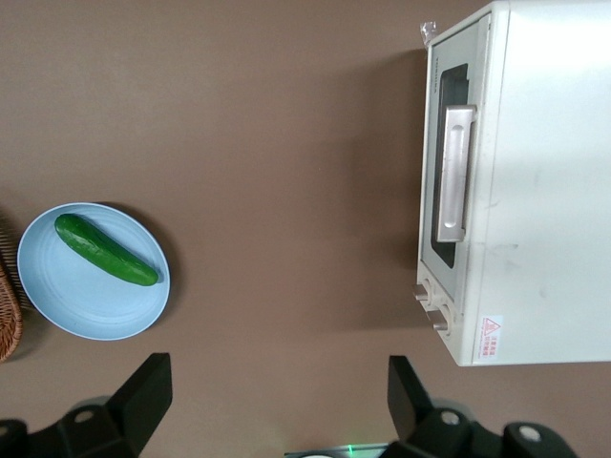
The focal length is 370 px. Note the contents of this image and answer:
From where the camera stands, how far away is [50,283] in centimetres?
57.0

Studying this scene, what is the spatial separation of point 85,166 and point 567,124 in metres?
0.591

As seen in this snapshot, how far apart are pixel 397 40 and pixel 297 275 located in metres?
0.369

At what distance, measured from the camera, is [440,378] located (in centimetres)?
65.5

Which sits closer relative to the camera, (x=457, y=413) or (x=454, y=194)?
(x=457, y=413)

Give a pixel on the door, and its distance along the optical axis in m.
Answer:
(441,95), 0.447 m

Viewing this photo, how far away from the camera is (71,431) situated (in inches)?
3.48

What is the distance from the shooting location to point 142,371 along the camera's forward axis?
0.121 m

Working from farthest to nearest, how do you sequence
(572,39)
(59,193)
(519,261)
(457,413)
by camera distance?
(59,193) → (519,261) → (572,39) → (457,413)

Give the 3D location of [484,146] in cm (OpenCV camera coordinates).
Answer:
(15.8, -7.5, 33.1)

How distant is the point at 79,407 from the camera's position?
9.7 cm

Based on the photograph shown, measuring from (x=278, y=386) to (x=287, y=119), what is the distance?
1.495 ft

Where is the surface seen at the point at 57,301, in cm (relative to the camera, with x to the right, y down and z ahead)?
(-39.9, 11.3, 57.7)

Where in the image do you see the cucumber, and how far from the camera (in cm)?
(106, 250), 53.1 cm

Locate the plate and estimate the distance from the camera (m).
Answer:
(67, 297), 0.581 m

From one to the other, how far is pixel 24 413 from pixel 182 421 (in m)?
0.281

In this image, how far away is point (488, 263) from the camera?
14.31 inches

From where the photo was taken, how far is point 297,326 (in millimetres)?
617

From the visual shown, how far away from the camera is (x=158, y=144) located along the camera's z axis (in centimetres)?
52.3

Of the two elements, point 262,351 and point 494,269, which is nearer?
point 494,269
